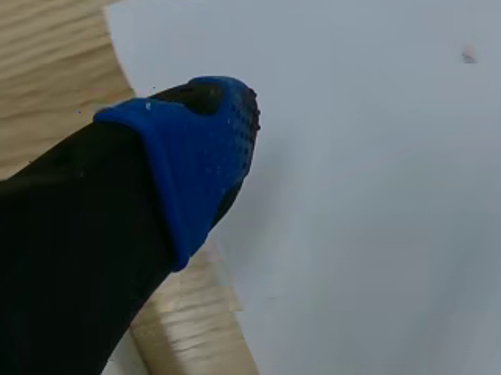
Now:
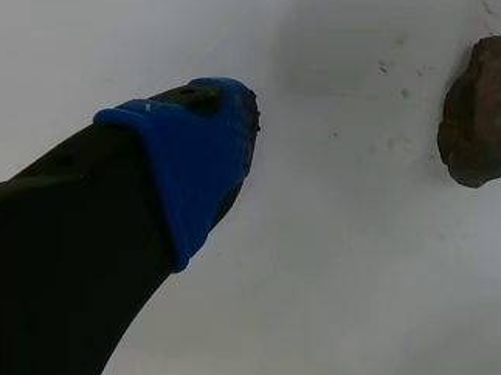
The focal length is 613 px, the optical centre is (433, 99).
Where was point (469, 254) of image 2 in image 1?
out of view
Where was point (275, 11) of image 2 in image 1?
out of view
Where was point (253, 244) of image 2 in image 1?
out of view
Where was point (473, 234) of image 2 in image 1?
out of view
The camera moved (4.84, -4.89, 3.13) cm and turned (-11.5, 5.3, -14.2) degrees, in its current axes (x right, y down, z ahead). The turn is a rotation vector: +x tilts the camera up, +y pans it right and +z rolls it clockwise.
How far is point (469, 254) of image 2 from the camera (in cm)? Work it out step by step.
Same point in image 1: out of view, so can't triangulate
Depth ≈ 14.6 cm
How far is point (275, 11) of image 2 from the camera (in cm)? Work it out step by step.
Same point in image 1: out of view, so can't triangulate
Depth ≈ 12.2 cm
